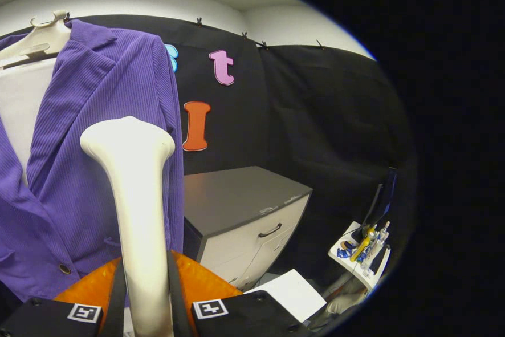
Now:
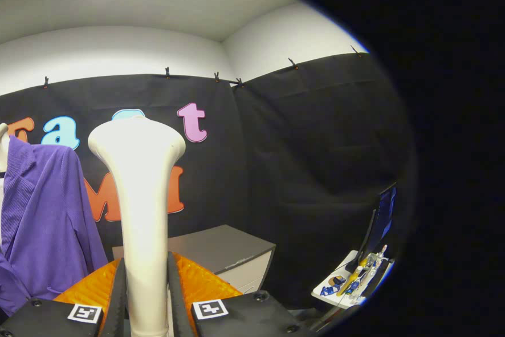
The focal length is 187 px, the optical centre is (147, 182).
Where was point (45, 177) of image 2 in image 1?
[132, 55]
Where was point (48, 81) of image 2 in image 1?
[68, 14]
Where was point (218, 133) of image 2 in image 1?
[244, 82]
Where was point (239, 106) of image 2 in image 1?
[264, 64]
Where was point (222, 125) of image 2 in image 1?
[247, 75]
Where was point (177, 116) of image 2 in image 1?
[209, 58]
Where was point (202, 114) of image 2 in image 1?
[231, 61]
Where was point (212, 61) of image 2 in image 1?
[236, 24]
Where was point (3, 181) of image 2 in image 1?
[56, 58]
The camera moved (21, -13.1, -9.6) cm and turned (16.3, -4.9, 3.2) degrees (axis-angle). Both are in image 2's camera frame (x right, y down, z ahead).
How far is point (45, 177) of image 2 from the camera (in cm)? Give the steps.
In image 1: (132, 55)
Lens distortion: too large to triangulate
Depth: about 36.5 cm
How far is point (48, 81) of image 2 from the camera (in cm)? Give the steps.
In image 1: (68, 14)
Lens distortion: too large to triangulate
Depth: about 97.4 cm
